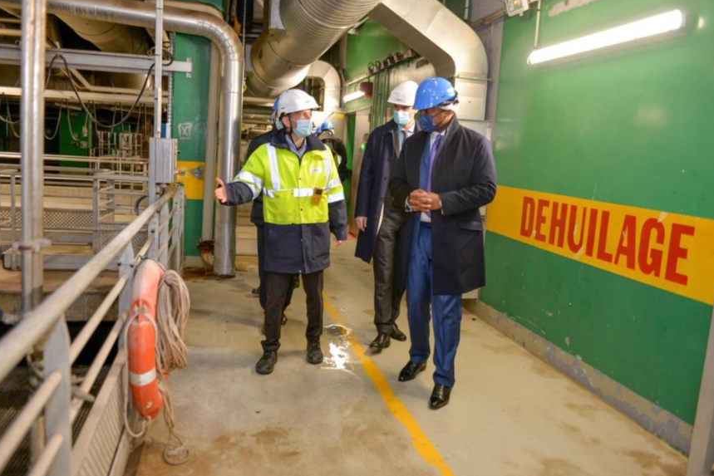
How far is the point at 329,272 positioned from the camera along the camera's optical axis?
736cm

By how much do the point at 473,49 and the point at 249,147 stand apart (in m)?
2.32

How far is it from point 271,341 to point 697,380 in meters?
2.59

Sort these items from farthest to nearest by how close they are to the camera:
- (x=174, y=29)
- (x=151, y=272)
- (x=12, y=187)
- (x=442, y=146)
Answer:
(x=174, y=29) → (x=12, y=187) → (x=442, y=146) → (x=151, y=272)

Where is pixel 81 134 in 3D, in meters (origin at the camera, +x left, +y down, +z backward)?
(8.07, -3.02, -16.76)

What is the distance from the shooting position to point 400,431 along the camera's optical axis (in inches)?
126

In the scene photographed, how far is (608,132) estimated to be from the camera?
151 inches

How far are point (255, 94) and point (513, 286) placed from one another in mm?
7365

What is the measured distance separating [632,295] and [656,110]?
1143 mm

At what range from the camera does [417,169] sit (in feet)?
11.9

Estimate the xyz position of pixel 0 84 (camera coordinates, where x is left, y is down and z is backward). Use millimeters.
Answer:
(6358, -2742, -10189)

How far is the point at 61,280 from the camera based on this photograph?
454 cm

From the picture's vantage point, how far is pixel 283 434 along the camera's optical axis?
10.2 feet

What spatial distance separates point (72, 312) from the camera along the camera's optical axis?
4.35 m

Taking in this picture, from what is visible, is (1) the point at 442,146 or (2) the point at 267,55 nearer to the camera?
(1) the point at 442,146

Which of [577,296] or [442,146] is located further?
[577,296]

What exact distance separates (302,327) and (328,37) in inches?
106

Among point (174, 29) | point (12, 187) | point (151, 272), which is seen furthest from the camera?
point (174, 29)

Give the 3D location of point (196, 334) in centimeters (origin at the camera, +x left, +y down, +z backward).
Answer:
(130, 78, -464)

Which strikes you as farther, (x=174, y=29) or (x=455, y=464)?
(x=174, y=29)

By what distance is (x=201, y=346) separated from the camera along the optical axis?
4.35 m

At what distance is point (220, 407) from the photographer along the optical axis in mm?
3367

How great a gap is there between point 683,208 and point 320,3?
292cm
